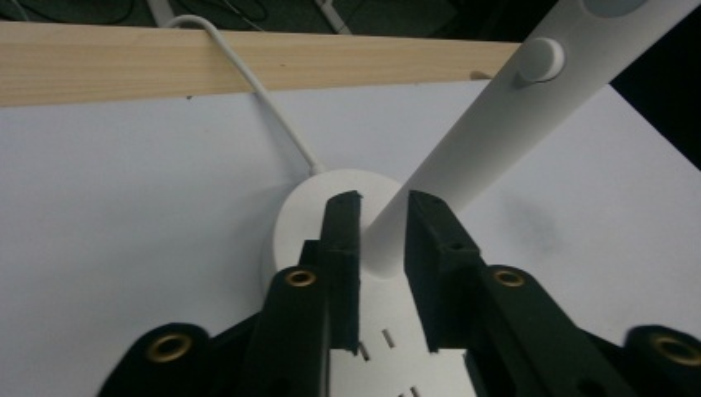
1. What distance is the wooden strip at (164, 63) from the camera at?
25.2cm
2. Which object has the greater depth, the spot at (238, 116) or the spot at (14, 237)?
The spot at (238, 116)
3. Depth reading at the spot at (448, 194)?
10.0cm
4. I need to know which of the spot at (209, 316) and the spot at (334, 63) is farther from the camera.
The spot at (334, 63)
5. What's the camera's distance to the spot at (523, 214)?
28.2cm
